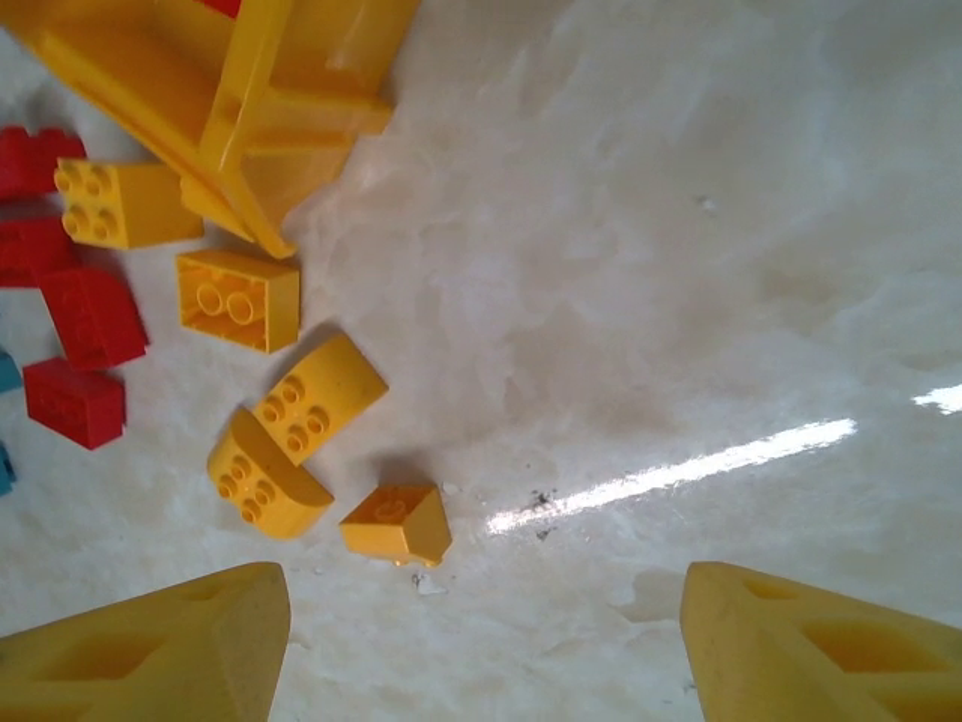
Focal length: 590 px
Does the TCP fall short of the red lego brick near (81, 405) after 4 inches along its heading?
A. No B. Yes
B. Yes
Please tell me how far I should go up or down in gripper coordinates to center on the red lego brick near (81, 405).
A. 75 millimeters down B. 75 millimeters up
A. 75 millimeters down
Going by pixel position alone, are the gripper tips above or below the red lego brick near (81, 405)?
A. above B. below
B. below
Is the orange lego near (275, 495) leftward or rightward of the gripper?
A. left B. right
A. left
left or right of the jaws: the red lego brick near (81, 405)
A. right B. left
B. left
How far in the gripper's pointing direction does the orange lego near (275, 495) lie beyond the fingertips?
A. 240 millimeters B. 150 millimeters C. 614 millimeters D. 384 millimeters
B. 150 millimeters
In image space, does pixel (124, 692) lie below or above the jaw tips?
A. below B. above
A. below
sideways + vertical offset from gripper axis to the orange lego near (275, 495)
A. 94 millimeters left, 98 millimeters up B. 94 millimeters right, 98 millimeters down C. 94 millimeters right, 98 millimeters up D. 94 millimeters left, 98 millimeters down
D. 94 millimeters left, 98 millimeters down
